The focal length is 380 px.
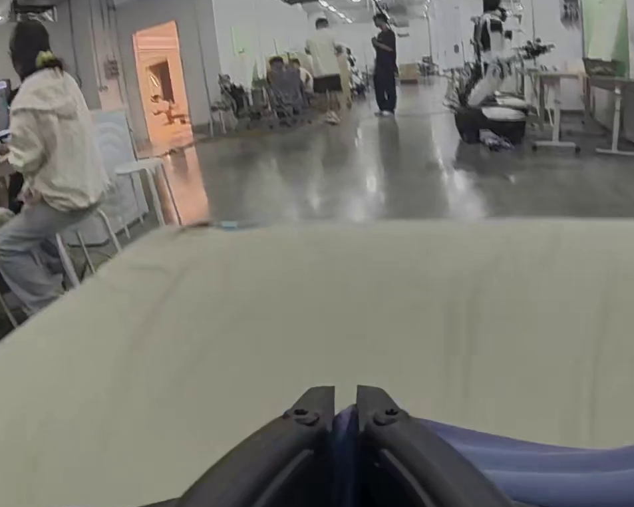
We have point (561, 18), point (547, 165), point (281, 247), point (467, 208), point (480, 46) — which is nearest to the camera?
point (281, 247)

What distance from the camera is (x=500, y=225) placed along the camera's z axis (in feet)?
2.368

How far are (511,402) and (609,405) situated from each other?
0.111 metres

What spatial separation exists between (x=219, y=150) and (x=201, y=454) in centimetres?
519.8

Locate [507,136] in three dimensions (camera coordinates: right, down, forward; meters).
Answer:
(1.828, -1.113, 3.204)

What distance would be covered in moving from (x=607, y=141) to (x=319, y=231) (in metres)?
3.993

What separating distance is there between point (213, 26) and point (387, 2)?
342.0cm

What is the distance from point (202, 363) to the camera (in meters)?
0.474

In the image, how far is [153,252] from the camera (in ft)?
2.763

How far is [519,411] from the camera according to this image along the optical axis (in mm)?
326

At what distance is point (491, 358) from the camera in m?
0.403

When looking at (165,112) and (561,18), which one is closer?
(561,18)

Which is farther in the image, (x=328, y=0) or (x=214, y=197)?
(x=328, y=0)

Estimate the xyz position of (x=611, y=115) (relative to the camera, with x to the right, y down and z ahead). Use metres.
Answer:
(3.306, -1.523, 3.192)

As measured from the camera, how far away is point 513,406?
33.3 centimetres

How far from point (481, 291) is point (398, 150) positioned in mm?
3417

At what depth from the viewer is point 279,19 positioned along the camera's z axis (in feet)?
23.203

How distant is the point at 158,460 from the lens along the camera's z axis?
33.6 centimetres

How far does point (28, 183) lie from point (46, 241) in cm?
24.9

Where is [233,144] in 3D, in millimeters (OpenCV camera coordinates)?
(-1266, -1615, 5402)

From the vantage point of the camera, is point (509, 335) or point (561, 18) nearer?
point (509, 335)

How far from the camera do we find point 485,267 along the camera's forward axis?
58.8cm

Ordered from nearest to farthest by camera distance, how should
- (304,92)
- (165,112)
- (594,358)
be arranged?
(594,358) → (304,92) → (165,112)
